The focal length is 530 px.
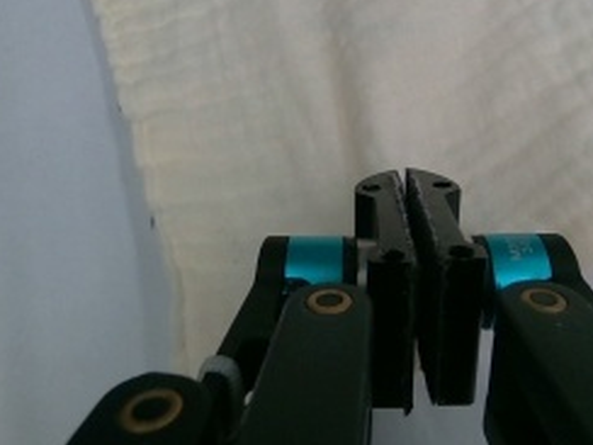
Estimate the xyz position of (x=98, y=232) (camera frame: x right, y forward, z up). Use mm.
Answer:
(-46, 128, -2)

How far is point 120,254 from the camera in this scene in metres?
0.126

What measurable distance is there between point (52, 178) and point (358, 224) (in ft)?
0.267

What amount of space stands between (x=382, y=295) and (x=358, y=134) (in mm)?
57

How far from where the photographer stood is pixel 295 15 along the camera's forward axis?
14.1 cm

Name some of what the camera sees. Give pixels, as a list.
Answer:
- cloth (562, 52)

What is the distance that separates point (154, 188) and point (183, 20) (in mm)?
50

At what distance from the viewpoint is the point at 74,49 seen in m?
0.148

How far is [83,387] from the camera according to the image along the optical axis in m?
0.116

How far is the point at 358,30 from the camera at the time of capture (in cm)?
13.6

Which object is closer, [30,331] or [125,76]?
[30,331]

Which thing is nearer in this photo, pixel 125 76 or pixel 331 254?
pixel 331 254

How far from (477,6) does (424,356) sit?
0.097 metres

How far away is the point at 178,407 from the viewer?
58mm

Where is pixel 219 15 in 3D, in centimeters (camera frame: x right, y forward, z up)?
(-2.1, 14.5, 5.7)

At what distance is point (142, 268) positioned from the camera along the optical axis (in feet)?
0.406

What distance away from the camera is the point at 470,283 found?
7.7 centimetres

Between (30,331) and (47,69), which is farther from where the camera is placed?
(47,69)
